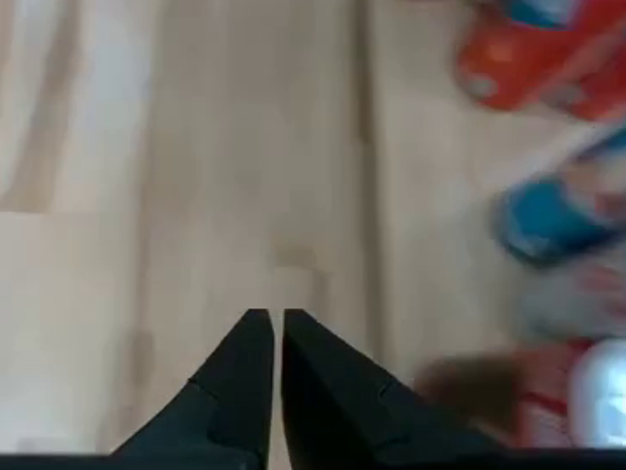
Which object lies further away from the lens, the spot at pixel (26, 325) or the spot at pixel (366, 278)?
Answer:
the spot at pixel (366, 278)
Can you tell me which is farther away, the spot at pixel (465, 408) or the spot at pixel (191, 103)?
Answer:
the spot at pixel (191, 103)
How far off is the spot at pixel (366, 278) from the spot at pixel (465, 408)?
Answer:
approx. 133 millimeters
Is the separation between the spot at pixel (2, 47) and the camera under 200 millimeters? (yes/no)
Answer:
no
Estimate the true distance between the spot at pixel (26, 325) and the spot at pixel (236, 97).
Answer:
approx. 201 millimeters
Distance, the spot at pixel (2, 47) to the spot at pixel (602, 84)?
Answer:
approx. 379 millimeters
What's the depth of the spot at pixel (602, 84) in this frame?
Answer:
approx. 372 millimeters
